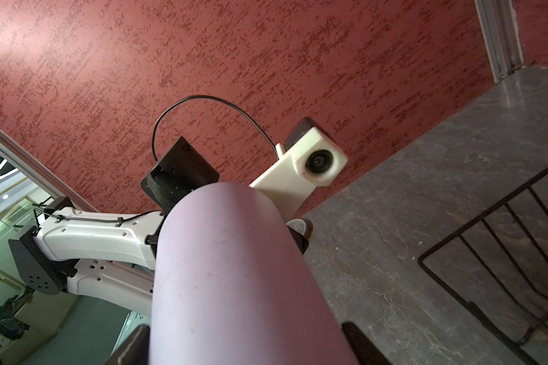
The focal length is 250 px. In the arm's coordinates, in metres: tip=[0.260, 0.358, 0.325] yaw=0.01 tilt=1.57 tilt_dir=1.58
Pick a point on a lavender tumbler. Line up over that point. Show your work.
Lavender tumbler: pixel (228, 307)
Spot straight below the gripper: (238, 338)
Offset right in the picture ≈ 0.014 m (measured in the arm's xy plane; from this camera angle, the point appears left of the landing spot)
Offset up in the picture ≈ -0.009 m (measured in the arm's xy plane; from this camera angle, the point appears above the landing spot)
Picture right, in the arm's axes = (cos(yaw), sin(yaw)) = (cos(0.01), sin(0.01)) = (1.000, 0.010)
Picture up, in the arm's axes = (-sin(yaw), cos(yaw)) = (-0.010, 1.000)
Move = offset right · picture right + offset up · picture up = 0.014 · (1.000, 0.010) + (-0.009) · (-0.010, 1.000) = (0.014, -0.009) m
Goal = tip + move = (0.260, 0.358) + (0.014, -0.009) = (0.274, 0.349) m
Distance to move = √(0.014² + (-0.009)²) = 0.017 m
Lined up before the move (within 0.02 m)? 0.017 < 0.02, so yes
